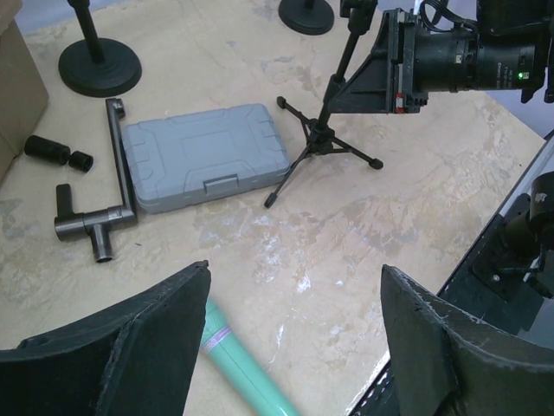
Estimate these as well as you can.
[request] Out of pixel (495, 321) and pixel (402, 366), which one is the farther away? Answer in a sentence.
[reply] It's pixel (495, 321).
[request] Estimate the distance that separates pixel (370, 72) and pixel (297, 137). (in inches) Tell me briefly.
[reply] Approximately 8.1 inches.
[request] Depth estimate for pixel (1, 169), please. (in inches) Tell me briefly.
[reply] Looks like 18.5 inches.
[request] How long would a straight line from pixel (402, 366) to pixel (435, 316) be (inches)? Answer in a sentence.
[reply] They're about 1.1 inches apart.
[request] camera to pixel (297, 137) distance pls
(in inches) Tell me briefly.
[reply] Looks like 22.9 inches.
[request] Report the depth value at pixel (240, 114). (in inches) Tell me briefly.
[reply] Estimated at 20.6 inches.
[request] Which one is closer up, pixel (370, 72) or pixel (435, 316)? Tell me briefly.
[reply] pixel (435, 316)
